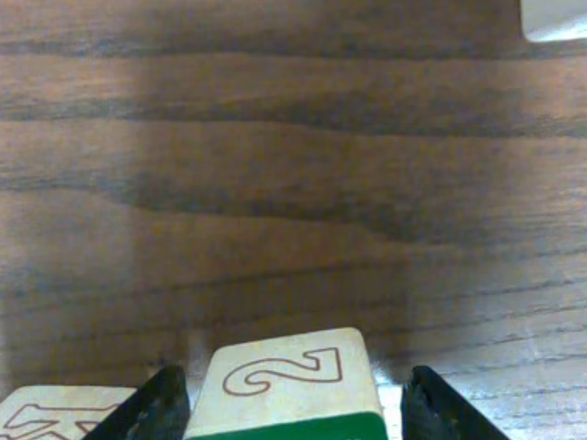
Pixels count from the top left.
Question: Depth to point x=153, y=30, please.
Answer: Depth: 0.090 metres.

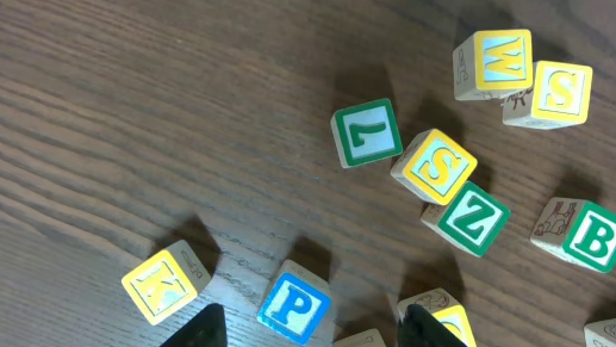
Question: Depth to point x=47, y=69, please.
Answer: Depth: 0.228 metres.

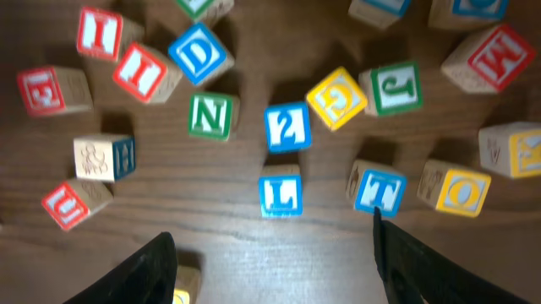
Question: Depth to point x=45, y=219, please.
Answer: Depth: 0.248 metres.

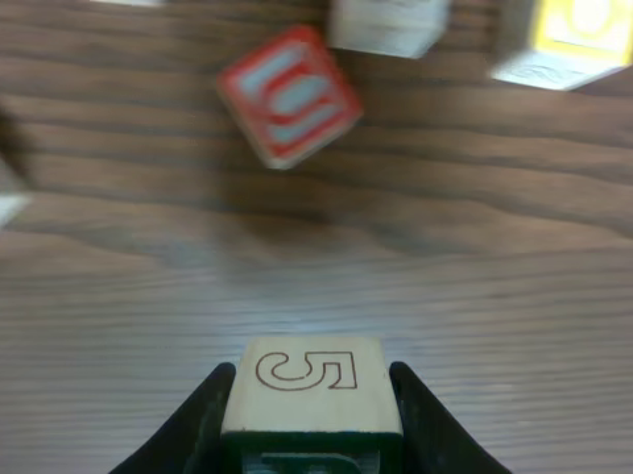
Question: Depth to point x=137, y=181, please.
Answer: Depth: 0.151 metres.

